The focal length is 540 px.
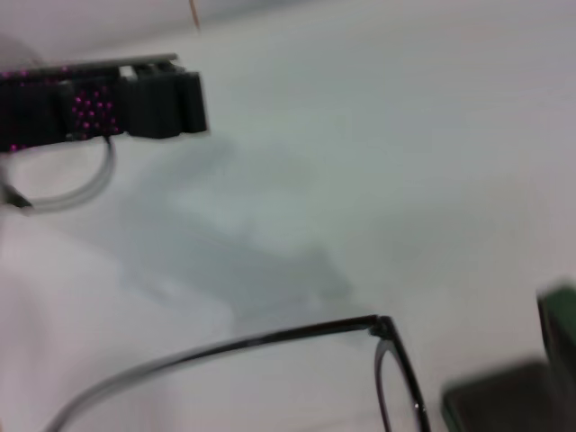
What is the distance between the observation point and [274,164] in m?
0.476

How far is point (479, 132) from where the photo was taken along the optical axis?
47.4 centimetres

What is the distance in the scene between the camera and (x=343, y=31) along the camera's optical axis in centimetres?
60.1

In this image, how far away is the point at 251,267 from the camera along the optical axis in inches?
16.25

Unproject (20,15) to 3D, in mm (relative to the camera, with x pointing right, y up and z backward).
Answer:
(-307, 227, -617)

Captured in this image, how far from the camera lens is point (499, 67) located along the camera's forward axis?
20.79 inches

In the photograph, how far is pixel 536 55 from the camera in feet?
1.754

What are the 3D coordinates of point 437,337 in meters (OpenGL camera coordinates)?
(0.096, -0.080, -0.365)

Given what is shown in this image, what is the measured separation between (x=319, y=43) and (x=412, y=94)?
0.134 m

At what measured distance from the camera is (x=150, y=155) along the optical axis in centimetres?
50.6

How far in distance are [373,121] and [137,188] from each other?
22.0 cm

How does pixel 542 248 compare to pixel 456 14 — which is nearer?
pixel 542 248

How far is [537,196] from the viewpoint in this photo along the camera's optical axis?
42.5cm

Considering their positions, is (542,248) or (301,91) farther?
(301,91)

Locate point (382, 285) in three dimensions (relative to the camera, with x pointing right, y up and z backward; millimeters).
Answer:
(63, -49, -392)

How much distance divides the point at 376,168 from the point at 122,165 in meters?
0.231

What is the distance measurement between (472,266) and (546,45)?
0.283 m

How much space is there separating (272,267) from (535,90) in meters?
0.297

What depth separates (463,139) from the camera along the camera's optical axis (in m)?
0.471

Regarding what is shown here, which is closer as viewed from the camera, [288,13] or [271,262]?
[271,262]

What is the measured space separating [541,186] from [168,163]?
0.315 m
